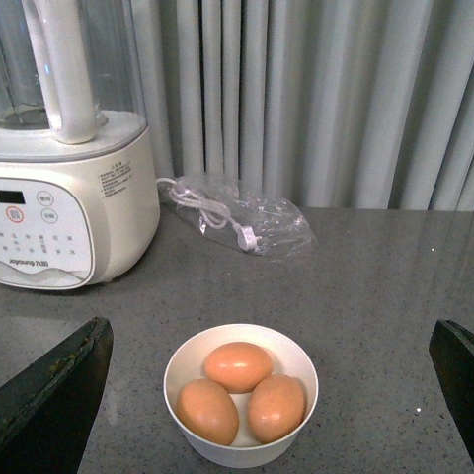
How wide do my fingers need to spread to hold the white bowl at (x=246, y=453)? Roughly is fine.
About 11 cm.
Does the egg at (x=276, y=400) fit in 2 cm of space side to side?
No.
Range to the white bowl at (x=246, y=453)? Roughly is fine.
About 26 cm.
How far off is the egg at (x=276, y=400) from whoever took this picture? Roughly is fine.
About 29 cm.
